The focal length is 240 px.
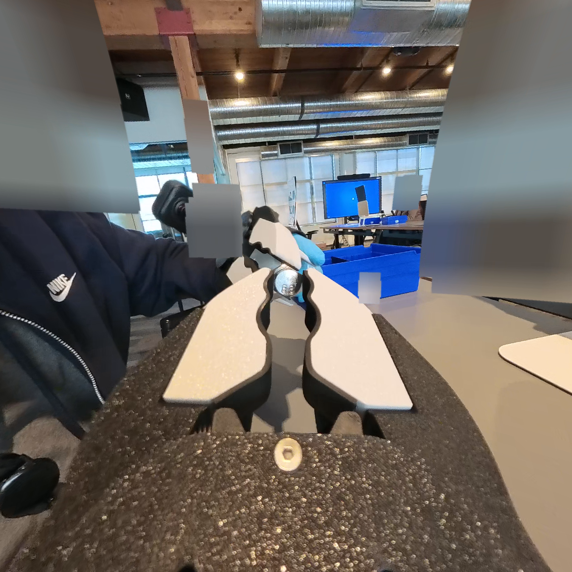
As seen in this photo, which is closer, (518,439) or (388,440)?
(388,440)

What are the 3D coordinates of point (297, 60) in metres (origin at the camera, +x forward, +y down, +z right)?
(3.323, -3.125, 0.163)

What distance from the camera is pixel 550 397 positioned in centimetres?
23.9

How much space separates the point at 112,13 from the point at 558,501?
3741 mm

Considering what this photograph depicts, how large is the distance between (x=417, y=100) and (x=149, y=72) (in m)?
4.250

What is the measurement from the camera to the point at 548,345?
0.314 m

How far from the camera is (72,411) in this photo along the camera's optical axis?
0.792ft

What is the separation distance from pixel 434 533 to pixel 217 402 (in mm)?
50

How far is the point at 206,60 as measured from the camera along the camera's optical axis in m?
3.175

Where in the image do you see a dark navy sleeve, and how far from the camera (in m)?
[156,271], 0.409 m

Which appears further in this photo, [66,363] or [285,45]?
[285,45]

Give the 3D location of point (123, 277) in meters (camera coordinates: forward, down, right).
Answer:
(0.357, -0.012, -0.242)

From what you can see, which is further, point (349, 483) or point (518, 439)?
point (518, 439)

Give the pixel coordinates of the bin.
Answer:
[371,266]

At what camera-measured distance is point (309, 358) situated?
0.077m

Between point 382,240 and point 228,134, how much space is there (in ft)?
11.038

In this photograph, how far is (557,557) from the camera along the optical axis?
13.4 cm

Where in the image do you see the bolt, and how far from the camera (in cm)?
(287,284), 13.3 cm

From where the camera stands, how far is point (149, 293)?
0.406 meters

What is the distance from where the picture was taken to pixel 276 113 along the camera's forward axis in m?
3.974
